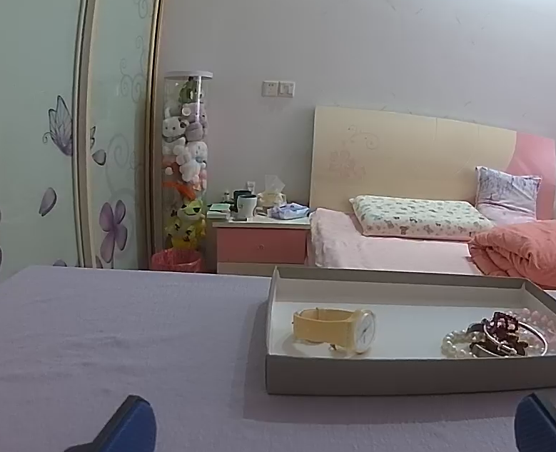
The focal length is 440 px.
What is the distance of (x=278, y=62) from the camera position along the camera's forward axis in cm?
225.4

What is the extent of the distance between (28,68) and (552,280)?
1.721 metres

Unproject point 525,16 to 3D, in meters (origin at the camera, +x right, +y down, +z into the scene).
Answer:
(1.434, -1.333, 2.145)

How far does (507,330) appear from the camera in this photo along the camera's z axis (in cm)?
38.8

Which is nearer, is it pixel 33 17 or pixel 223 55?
pixel 33 17

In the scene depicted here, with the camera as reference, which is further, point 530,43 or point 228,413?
point 530,43

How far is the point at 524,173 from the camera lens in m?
2.272

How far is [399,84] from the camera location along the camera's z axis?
2.268 metres

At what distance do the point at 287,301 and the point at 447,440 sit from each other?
0.849ft

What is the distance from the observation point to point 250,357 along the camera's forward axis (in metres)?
0.372

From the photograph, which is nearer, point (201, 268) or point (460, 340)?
point (460, 340)

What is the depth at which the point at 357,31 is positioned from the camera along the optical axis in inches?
86.99

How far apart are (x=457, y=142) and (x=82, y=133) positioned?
1.878 metres

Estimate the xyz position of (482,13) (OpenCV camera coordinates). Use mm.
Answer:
(1133, -1285, 2159)

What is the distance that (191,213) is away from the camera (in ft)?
7.179

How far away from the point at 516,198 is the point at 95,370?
236.5 cm

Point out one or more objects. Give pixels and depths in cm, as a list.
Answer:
- cream-yellow watch (334,328): 36.5 cm
- shallow grey tray (438,374): 30.6 cm
- pink nightstand (260,240): 208.6 cm

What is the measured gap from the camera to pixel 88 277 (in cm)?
54.6
